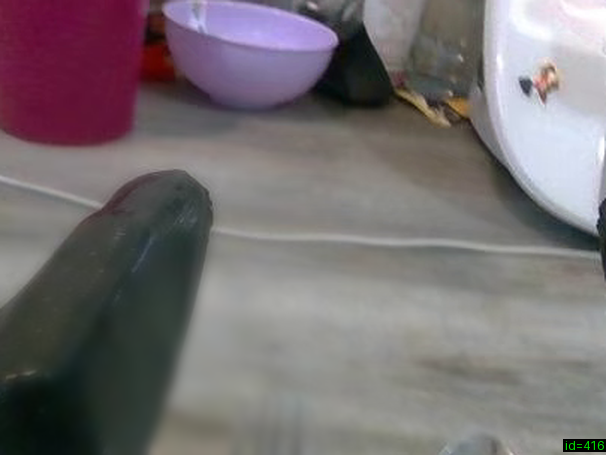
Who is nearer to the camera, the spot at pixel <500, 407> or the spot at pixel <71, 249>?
It looks like the spot at pixel <71, 249> is nearer.

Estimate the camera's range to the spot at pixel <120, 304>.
Around 2.7 inches.

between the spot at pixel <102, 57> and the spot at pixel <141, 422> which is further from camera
The spot at pixel <102, 57> is the more distant one.

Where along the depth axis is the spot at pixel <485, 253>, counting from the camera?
The depth is 13.9 inches.

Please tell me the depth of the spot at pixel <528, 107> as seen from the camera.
The depth is 15.1 inches.

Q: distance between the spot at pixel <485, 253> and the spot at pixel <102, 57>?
I'd say 10.1 inches.

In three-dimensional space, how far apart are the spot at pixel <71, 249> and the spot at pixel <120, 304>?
The distance is about 0.5 inches.

